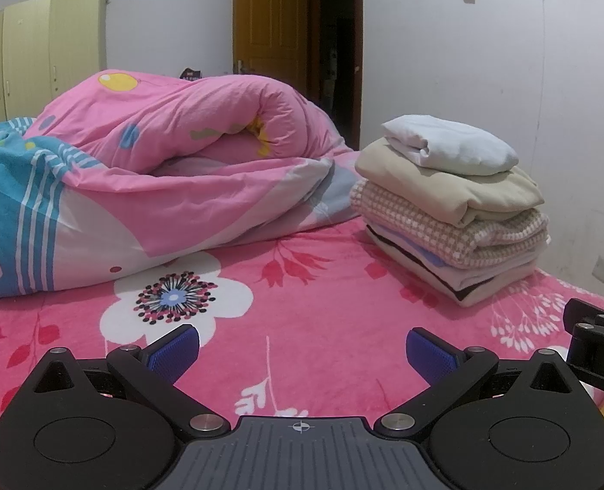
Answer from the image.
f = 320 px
(1) Tell me if the point at x=470, y=76 is nearer to the camera than 50 centimetres. (Y/N)
Solution: N.
(2) Tell me if the point at x=184, y=285 is nearer to the camera than 86 centimetres. (Y/N)
Solution: Y.
(3) Tell me if the point at x=469, y=11 is nearer to the camera than 200 centimetres. (Y/N)
Solution: Y.
(4) Tell me if the point at x=393, y=348 is nearer to the camera than 30 centimetres. (Y/N)
Solution: N.
(5) Tell me if the point at x=401, y=38 is nearer to the camera than 340 centimetres. (Y/N)
Solution: Y.
(6) Tell me if the point at x=429, y=23 is nearer to the camera than 300 centimetres. (Y/N)
Solution: Y.
